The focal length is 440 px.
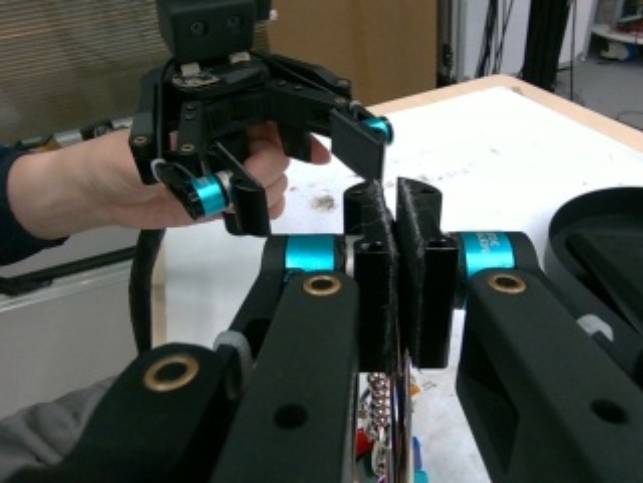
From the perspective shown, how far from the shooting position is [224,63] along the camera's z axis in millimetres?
238

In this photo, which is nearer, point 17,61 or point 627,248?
point 627,248

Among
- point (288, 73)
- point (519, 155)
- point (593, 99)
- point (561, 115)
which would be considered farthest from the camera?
point (593, 99)

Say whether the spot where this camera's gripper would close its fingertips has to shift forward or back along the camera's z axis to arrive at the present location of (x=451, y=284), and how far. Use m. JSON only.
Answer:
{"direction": "back", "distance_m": 0.028}

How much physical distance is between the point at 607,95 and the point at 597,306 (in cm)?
230.1

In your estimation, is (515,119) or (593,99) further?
(593,99)

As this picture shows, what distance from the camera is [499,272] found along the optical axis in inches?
3.00

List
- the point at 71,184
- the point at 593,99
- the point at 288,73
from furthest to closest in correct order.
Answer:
the point at 593,99
the point at 71,184
the point at 288,73

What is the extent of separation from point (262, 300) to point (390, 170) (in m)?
0.434

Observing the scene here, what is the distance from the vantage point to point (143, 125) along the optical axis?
19.9 cm

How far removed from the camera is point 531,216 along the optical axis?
39.1cm

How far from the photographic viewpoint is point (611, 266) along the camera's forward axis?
27.2 centimetres

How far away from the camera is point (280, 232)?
17.14 inches

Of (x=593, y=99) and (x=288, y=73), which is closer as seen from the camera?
(x=288, y=73)

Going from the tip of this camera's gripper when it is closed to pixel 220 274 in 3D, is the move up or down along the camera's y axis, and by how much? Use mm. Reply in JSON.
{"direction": "down", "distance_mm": 23}

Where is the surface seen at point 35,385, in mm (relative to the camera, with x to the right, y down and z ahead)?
(-803, 405, 1285)

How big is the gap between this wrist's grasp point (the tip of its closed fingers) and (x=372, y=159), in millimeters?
93

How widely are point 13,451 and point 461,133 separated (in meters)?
0.561

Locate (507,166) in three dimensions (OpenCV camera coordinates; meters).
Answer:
(0.204, -0.083, 0.465)

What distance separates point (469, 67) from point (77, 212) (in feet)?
6.324

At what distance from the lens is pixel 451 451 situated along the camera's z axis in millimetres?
241

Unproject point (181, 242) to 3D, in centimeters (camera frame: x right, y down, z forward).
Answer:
(-13.8, 0.1, 44.6)

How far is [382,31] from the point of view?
179.5 centimetres

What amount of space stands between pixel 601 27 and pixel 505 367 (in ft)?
10.224

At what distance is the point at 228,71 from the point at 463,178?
307mm

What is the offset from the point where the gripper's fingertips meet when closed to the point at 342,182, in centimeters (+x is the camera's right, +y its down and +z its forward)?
(0.7, -7.3, 38.1)

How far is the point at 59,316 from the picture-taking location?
1489 mm
